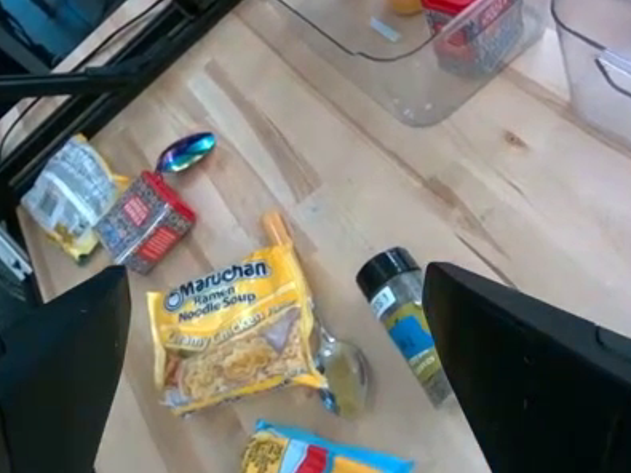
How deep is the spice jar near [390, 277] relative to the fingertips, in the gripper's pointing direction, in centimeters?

Estimated 22.2cm.

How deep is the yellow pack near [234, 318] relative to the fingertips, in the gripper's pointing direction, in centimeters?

Estimated 25.7cm.

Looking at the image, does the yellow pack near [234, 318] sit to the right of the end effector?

no

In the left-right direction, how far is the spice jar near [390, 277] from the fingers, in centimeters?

I'd say 9.2cm to the right.

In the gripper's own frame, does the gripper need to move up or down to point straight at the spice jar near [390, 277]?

You'd move down.

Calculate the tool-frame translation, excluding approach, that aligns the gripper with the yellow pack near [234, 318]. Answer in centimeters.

Go 1.6cm to the left and 17.2cm down.

